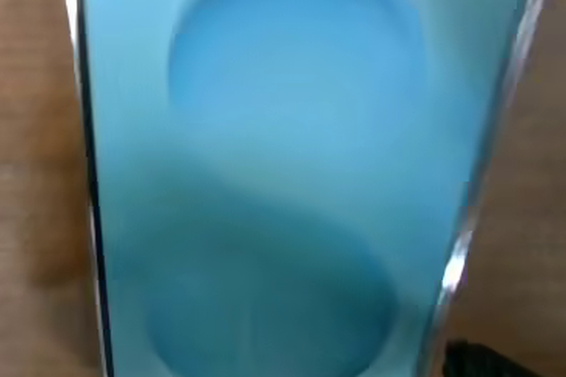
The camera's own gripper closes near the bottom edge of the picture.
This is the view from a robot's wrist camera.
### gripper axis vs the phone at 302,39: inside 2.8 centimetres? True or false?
false

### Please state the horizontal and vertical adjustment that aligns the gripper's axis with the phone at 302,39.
1.4 centimetres to the right and 5.9 centimetres up

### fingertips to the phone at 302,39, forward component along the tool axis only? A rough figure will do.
1 centimetre

